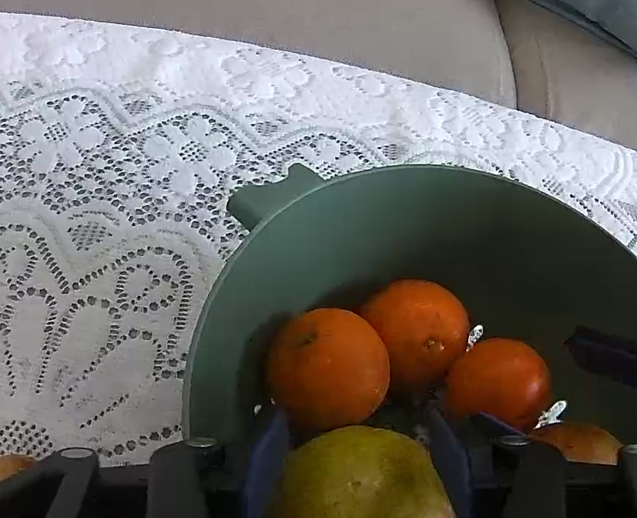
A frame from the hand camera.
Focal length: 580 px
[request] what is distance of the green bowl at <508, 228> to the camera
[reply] ~0.223 m
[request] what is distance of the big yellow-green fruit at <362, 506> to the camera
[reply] ~0.151 m
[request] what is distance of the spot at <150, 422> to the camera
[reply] ~0.211 m
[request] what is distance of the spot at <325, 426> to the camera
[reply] ~0.192 m
